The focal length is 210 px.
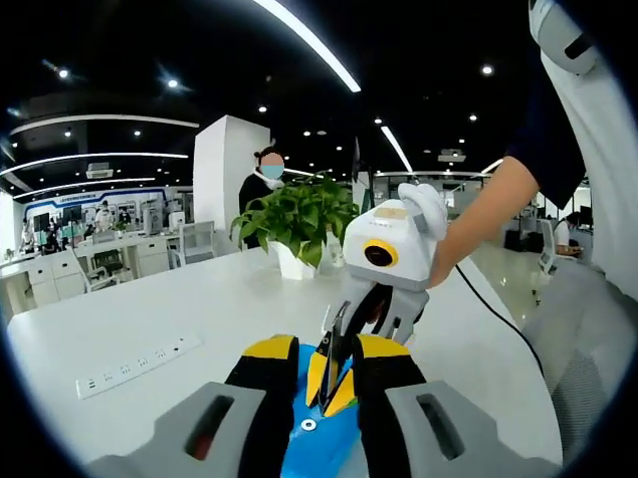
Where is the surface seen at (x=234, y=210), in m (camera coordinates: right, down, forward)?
(-1.302, -0.443, 3.075)

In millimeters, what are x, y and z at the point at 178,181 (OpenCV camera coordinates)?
(-4036, -1659, 4953)

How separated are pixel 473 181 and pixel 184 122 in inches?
273.01

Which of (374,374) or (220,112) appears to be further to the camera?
(220,112)

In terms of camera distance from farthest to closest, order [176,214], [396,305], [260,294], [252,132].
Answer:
[252,132], [176,214], [260,294], [396,305]

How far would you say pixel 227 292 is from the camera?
0.561 m

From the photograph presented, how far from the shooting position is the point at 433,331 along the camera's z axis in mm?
327

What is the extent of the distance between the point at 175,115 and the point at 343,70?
2.812m

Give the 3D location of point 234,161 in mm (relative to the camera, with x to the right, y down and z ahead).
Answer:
(-1338, -1231, 3013)

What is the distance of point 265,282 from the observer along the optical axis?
2.129 ft

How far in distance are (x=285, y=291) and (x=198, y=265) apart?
54.7 cm

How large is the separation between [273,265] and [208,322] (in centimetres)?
47.1

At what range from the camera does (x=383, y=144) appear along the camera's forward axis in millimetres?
4702

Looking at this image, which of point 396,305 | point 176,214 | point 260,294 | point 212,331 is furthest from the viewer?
point 176,214

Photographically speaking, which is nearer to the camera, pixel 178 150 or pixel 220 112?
pixel 220 112

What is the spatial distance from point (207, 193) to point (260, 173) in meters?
2.176

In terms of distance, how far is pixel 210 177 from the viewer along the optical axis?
301.0 centimetres

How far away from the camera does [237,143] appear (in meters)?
3.017

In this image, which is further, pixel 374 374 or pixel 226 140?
pixel 226 140

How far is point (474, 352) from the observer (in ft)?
0.778

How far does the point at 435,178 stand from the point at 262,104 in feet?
15.458

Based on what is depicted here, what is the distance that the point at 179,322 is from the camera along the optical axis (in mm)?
369

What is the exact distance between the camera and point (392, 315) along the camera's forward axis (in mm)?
159
